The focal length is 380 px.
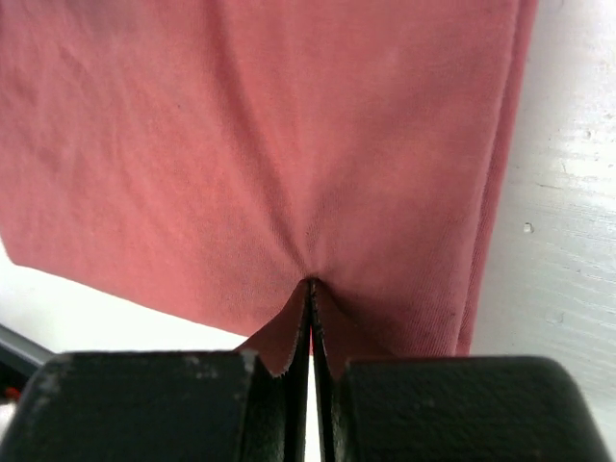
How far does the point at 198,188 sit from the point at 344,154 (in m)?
0.060

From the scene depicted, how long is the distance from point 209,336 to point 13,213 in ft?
0.394

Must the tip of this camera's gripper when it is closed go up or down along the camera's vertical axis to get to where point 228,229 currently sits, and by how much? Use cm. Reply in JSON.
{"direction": "up", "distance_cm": 2.1}

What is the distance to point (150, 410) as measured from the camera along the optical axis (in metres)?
0.031

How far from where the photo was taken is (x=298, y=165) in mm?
117

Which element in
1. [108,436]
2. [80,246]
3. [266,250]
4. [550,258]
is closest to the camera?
[108,436]

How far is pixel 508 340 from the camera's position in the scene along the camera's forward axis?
0.124 meters

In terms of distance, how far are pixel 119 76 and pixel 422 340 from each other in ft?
0.464

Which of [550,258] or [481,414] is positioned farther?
[550,258]

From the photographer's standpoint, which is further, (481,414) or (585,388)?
(585,388)

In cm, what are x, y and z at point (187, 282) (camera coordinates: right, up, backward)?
(-5.4, -1.9, -15.9)

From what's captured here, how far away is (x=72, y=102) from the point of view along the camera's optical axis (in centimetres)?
15.4

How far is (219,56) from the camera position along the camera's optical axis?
4.55 inches

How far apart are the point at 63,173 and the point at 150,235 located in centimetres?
5.5

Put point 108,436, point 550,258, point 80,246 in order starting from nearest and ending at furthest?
point 108,436
point 550,258
point 80,246

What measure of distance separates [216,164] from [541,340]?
0.401ft

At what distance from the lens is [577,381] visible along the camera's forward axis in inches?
4.71

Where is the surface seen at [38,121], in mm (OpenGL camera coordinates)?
(-124, 51, -167)

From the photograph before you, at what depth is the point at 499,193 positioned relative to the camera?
0.101 meters

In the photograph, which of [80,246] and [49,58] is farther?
[80,246]

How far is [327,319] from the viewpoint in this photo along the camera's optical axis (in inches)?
4.12

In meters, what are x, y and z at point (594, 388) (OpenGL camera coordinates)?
(0.088, -0.048, -0.118)

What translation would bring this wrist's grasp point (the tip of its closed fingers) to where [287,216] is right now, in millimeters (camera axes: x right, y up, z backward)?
(-8, 25, 23)

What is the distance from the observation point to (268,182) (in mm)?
125

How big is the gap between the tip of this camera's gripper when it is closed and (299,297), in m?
0.025

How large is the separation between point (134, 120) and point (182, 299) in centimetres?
7.6

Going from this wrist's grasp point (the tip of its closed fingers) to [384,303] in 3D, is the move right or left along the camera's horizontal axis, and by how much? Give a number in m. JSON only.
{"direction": "right", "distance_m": 0.023}
